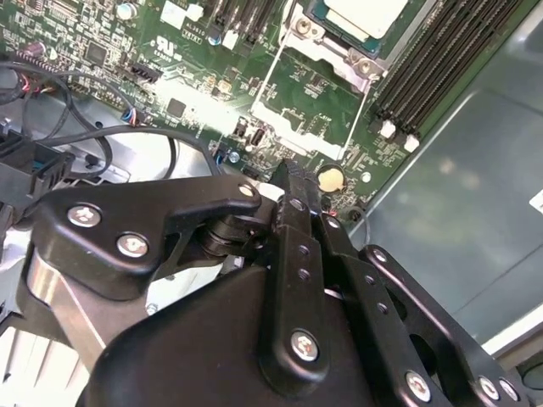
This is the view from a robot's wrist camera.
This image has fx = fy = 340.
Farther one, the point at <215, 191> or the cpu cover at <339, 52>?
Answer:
cpu cover at <339, 52>
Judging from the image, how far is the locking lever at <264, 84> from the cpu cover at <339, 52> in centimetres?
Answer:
5.2
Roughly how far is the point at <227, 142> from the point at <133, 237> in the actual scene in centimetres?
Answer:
18.1
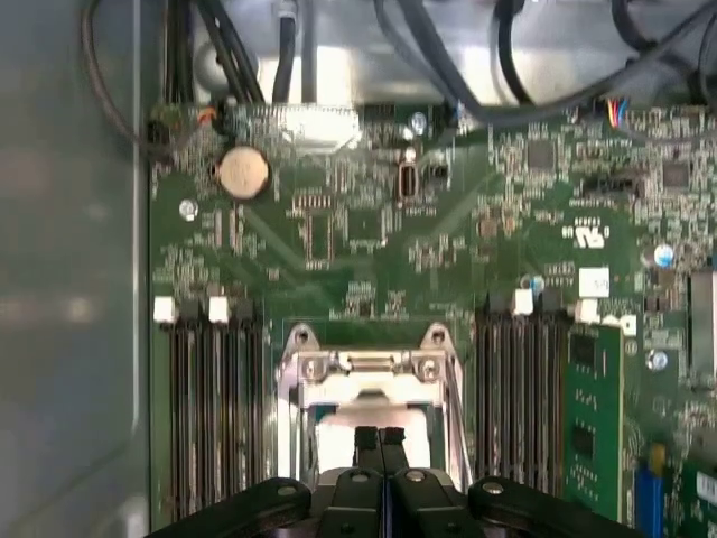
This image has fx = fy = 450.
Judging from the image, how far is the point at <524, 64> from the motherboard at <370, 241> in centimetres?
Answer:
10.8
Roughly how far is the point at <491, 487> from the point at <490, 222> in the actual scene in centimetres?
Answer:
10.7
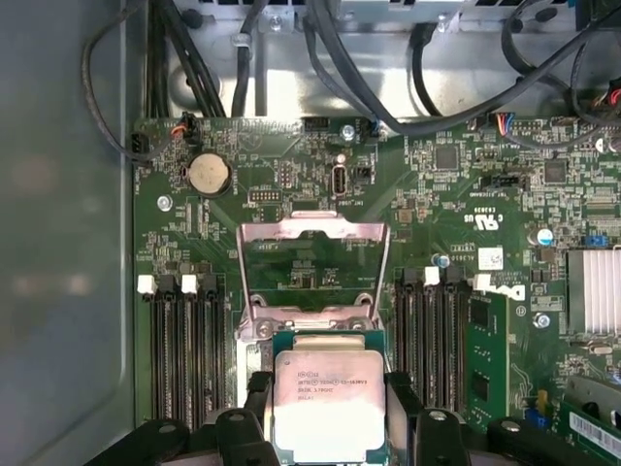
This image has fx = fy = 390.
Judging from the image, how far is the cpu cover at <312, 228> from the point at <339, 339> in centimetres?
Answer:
5.9
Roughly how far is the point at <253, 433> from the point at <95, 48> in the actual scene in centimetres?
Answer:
16.7
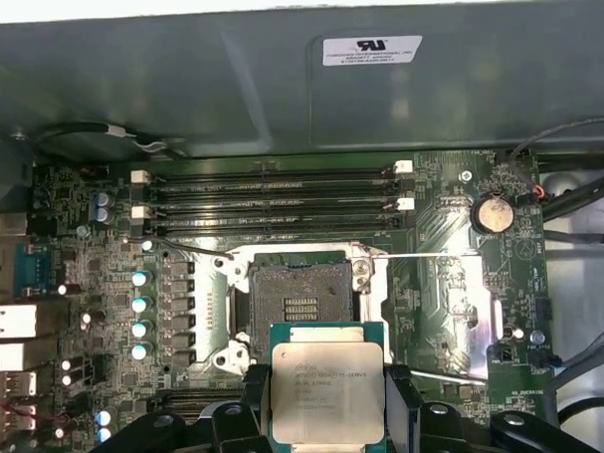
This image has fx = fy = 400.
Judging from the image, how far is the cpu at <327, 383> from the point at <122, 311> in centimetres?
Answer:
14.0
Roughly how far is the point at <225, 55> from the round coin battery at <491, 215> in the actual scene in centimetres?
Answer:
17.2
